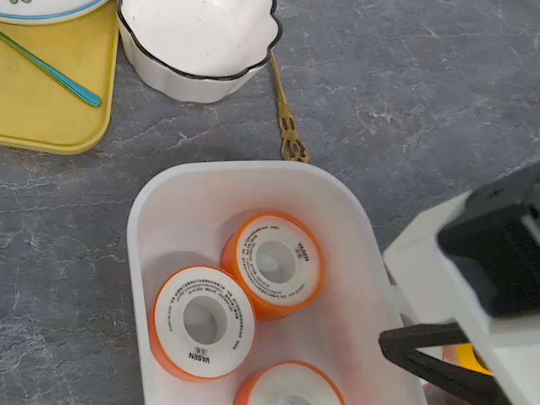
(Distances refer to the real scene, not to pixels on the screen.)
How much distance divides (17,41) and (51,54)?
2.9 centimetres

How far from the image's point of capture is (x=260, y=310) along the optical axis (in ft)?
1.014

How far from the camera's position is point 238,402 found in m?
0.278

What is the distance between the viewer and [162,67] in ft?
1.102

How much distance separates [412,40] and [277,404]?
0.401 m

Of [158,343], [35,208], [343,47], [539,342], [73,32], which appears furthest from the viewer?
[343,47]

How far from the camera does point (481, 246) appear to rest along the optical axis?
0.465ft

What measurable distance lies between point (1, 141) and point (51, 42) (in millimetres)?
105

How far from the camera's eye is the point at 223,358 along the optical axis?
0.271m

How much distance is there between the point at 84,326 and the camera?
10.60 inches

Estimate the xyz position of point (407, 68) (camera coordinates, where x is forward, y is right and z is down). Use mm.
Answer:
(512, 129, -124)

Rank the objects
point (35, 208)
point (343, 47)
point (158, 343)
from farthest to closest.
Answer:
1. point (343, 47)
2. point (35, 208)
3. point (158, 343)

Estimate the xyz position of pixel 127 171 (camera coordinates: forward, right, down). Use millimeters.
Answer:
(332, -113, -23)

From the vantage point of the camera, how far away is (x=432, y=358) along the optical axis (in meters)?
0.259

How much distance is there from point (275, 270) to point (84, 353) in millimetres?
149

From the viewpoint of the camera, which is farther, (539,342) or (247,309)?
(247,309)

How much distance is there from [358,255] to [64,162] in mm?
222

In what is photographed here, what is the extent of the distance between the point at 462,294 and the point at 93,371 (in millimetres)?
217

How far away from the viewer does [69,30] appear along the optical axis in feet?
1.179

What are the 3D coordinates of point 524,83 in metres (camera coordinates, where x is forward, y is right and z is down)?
(0.574, 0.259, -0.115)

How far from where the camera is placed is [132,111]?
0.358 m

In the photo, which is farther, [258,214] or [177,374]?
[258,214]

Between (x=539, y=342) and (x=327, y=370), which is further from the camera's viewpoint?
(x=327, y=370)
